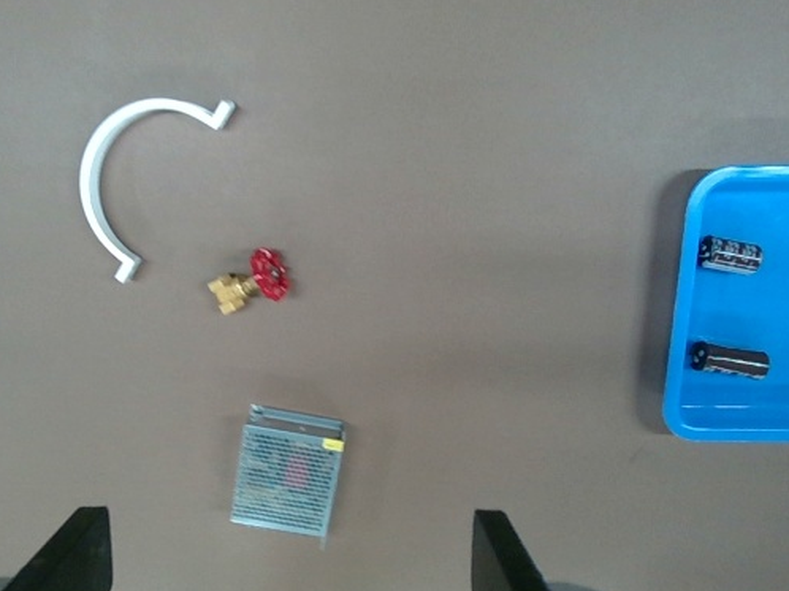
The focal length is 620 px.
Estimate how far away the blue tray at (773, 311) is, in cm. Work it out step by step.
True size ≈ 26.3 cm
Opposite edges: (747, 167), (747, 441)
Size in pixels = 441 − 167 = 274 px
Depth = focal length × true size ÷ size in pixels = 620 × 26.3 ÷ 274 = 59.5 cm
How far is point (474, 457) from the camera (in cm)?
64.4
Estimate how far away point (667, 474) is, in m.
0.64
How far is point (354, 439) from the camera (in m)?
0.64
